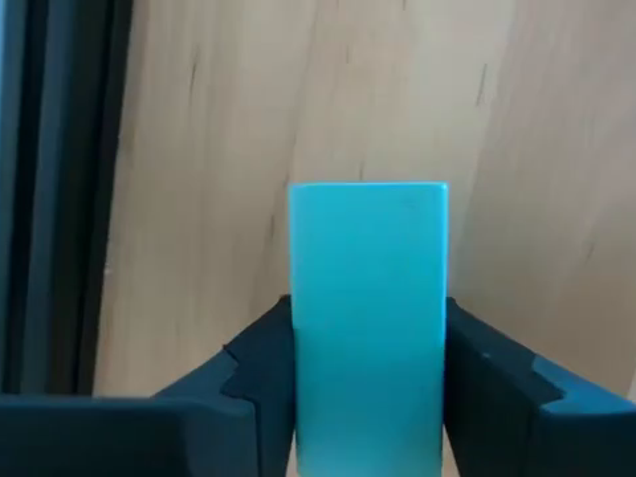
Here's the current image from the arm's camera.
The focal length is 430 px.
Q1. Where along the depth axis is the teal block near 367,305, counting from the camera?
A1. That's 8 cm.

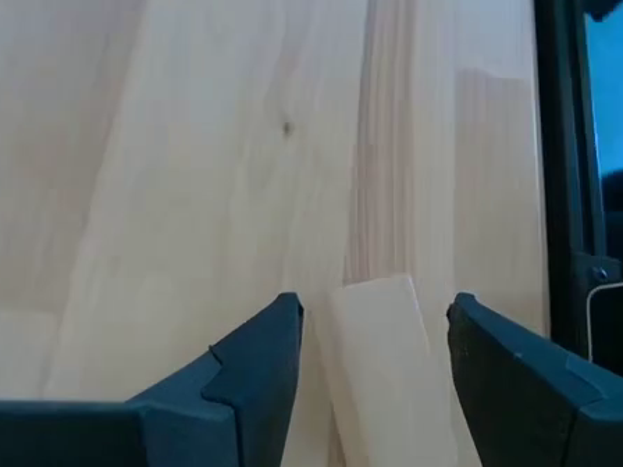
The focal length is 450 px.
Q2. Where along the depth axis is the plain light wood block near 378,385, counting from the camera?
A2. That's 14 cm.

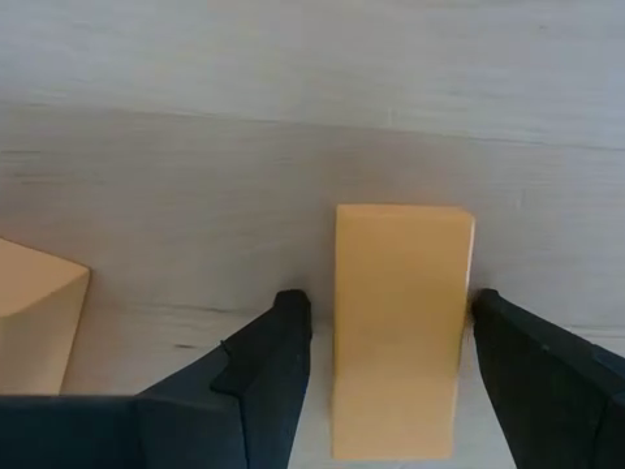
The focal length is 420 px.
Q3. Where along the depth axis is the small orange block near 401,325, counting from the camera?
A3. That's 9 cm.

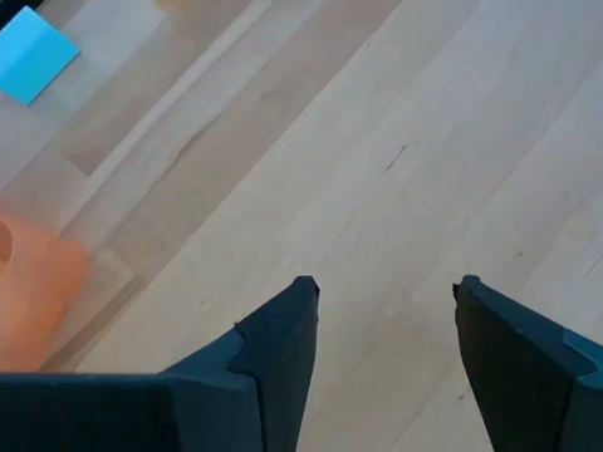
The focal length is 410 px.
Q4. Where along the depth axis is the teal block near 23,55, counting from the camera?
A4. That's 32 cm.

